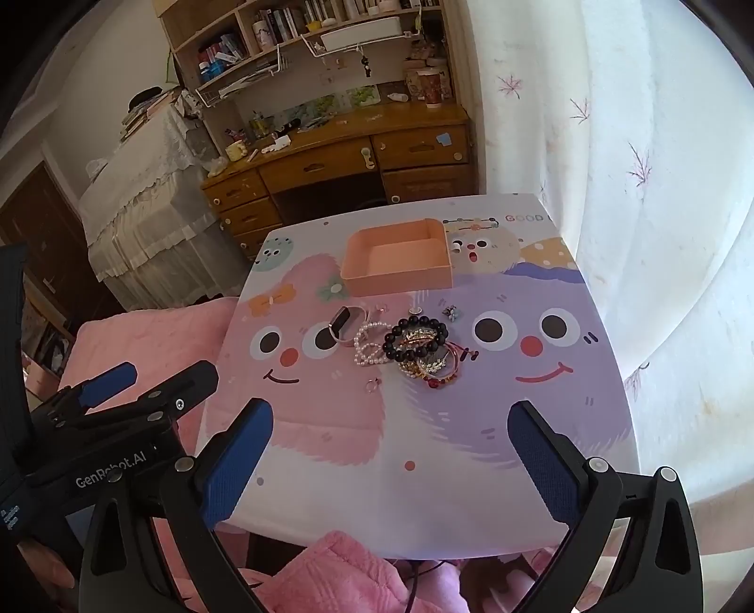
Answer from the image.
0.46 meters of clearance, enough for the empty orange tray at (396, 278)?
Yes.
